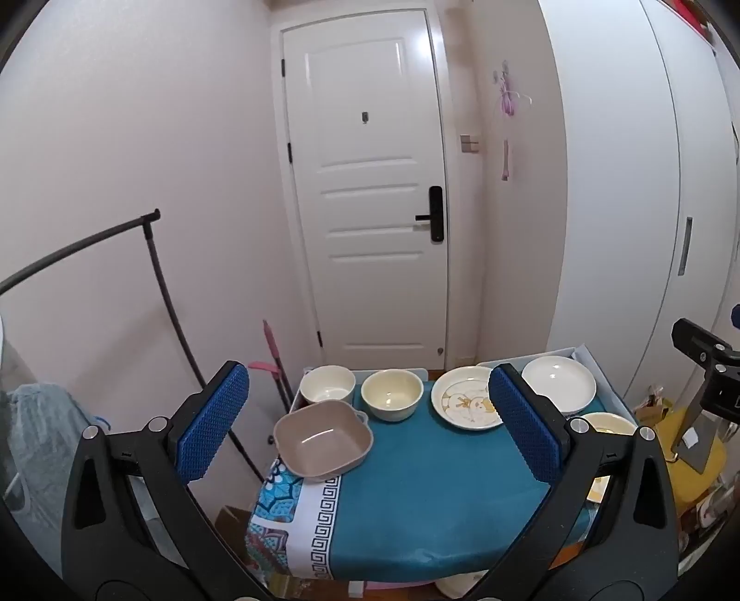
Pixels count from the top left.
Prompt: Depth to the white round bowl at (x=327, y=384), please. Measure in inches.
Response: 24.5 inches

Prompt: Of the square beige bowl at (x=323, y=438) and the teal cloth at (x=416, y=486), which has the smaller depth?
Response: The teal cloth

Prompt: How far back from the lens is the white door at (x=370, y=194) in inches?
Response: 54.4 inches

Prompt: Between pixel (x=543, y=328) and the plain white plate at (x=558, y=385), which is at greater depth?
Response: Pixel (x=543, y=328)

